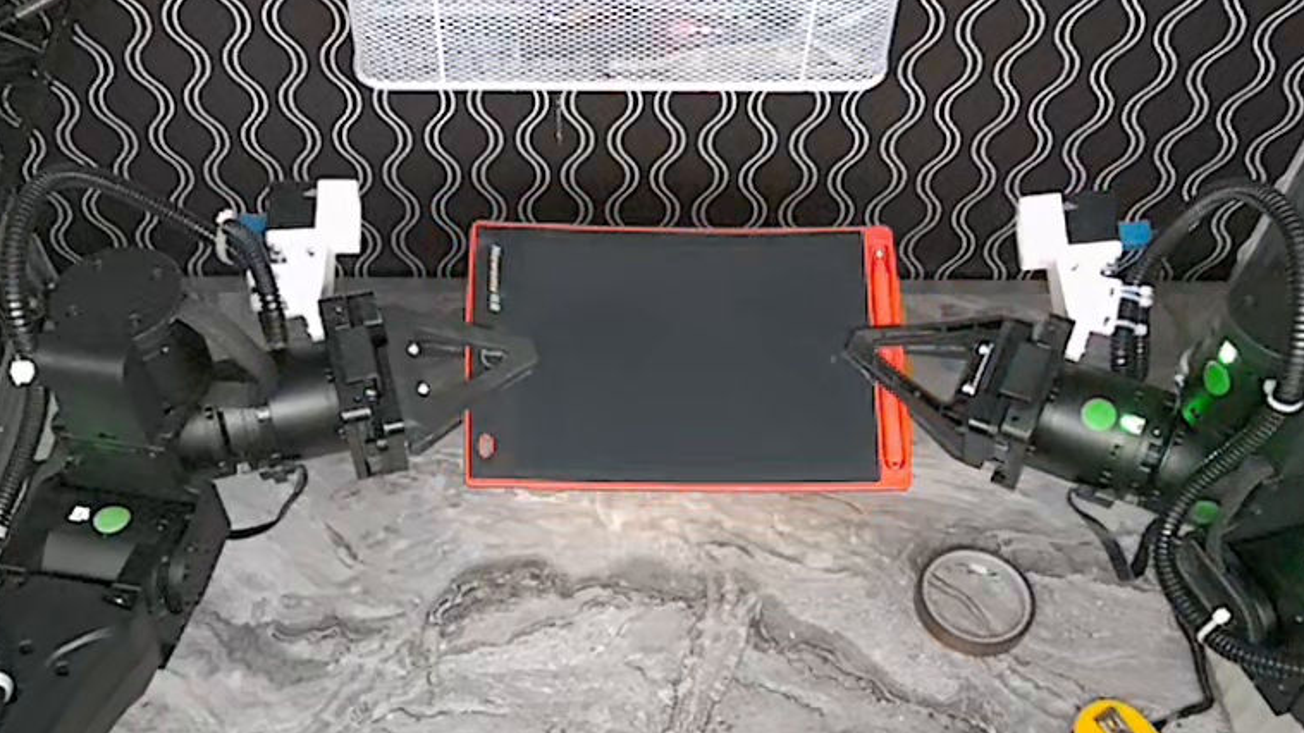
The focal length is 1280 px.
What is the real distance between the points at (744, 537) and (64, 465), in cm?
60.1
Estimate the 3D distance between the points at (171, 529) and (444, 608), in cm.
46.7
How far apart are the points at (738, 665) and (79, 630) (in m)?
0.573
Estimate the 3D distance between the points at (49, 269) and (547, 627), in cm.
63.0
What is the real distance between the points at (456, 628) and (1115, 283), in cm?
56.0
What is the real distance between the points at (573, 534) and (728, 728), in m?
0.208
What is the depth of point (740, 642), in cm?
99.1
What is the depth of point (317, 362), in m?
0.614
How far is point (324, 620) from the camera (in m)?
1.001
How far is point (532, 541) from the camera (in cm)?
105.2
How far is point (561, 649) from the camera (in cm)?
98.7
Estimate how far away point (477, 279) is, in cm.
66.4
